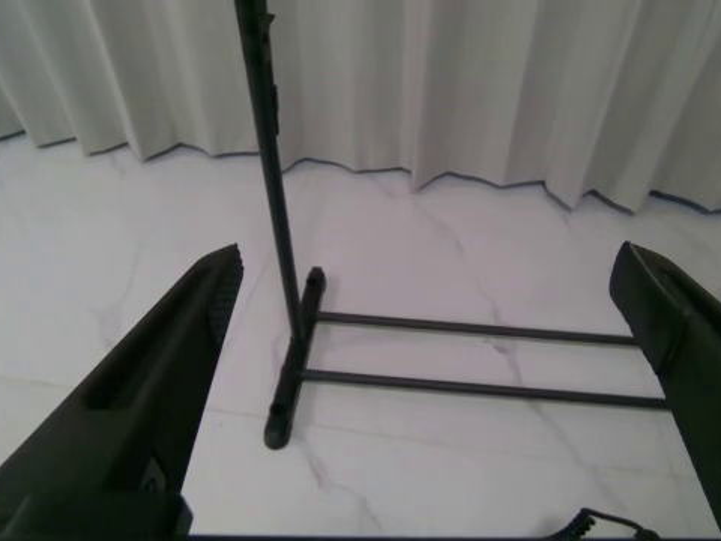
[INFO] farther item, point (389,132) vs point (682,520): Point (389,132).
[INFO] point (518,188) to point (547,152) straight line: 0.13 meters.
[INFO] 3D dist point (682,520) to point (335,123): 1.15 meters.
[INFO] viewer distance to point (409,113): 1.24 meters.
